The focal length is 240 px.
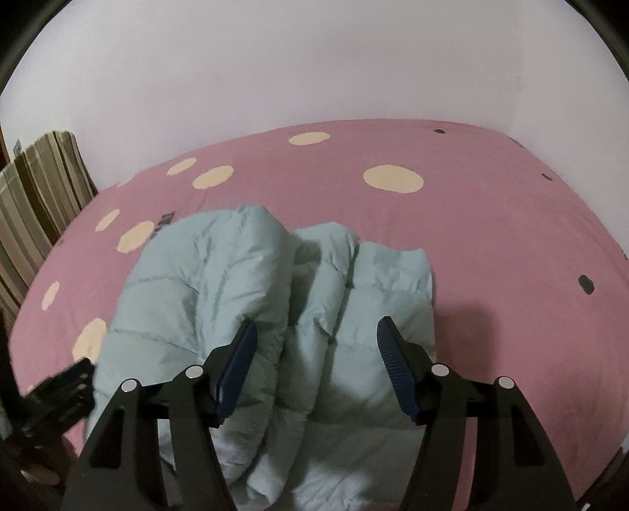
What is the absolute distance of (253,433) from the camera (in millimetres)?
99

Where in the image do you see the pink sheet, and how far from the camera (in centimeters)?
[511,255], 26.8 centimeters

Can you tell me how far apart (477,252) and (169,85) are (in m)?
0.839

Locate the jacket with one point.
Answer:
[244, 282]

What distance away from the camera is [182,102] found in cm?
49.9

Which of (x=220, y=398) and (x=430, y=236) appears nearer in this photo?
(x=220, y=398)

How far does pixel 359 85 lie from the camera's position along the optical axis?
1.617 feet

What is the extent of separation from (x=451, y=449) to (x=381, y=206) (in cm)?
35.4

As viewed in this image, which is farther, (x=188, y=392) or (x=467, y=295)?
(x=467, y=295)

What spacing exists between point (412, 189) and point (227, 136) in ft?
1.751

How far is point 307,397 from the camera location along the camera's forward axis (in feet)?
0.410

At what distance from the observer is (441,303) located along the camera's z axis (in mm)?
246

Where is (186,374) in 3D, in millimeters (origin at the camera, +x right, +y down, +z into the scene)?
(-46, 38, 69)

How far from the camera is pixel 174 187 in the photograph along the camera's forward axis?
0.533 meters

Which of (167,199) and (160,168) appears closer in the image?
(167,199)

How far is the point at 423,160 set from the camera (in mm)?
441

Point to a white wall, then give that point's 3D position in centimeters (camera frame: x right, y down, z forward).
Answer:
(315, 70), at (-0.4, -49.7, 46.8)

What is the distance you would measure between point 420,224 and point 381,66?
473mm

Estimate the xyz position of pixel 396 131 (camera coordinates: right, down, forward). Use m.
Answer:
(0.218, -0.364, 0.558)

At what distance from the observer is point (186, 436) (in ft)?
0.145
